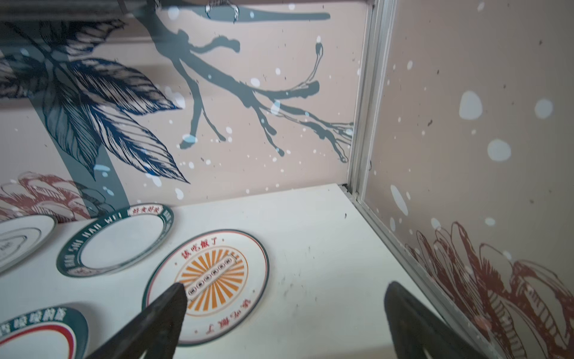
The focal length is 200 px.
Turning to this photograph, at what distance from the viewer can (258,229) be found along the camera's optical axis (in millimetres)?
412

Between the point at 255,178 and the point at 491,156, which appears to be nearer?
the point at 491,156

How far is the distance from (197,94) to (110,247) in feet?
1.051

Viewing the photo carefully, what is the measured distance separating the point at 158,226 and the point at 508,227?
0.557 m

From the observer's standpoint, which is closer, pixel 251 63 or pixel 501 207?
pixel 501 207

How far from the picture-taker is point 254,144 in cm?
48.2

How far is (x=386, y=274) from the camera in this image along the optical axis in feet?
1.046

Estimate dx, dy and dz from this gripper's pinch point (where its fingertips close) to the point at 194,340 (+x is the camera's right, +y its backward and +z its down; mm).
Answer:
(-113, -156, 141)

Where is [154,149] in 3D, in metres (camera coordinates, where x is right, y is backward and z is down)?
(-0.290, -0.443, -0.056)

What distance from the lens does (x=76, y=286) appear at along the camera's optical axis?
0.317 m

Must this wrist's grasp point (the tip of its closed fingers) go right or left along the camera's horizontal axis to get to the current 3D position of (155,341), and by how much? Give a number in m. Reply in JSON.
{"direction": "left", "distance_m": 0.047}

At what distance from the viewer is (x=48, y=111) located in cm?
37.6

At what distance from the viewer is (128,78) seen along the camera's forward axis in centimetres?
38.0

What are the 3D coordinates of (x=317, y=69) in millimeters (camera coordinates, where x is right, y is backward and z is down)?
(68, -433, -215)

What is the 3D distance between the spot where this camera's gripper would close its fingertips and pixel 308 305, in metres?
0.225

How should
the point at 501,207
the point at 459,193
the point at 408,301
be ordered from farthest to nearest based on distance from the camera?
the point at 459,193
the point at 501,207
the point at 408,301

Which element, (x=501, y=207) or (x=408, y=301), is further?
(x=501, y=207)

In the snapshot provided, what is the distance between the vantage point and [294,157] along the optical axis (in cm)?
51.4

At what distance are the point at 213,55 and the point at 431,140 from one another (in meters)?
0.412

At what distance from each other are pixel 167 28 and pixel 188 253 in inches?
14.90

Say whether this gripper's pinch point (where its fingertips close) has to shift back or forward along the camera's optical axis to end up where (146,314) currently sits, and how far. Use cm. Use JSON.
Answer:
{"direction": "back", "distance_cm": 2.2}

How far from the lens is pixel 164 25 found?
1.173 ft

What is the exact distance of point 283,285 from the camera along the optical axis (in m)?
0.309

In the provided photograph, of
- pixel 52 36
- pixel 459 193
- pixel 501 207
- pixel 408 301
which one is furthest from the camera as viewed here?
pixel 52 36

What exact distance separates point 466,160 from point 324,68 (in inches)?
11.88

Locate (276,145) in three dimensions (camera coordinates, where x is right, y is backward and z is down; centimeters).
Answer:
(-2.5, -49.2, -7.0)

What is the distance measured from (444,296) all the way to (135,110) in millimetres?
652
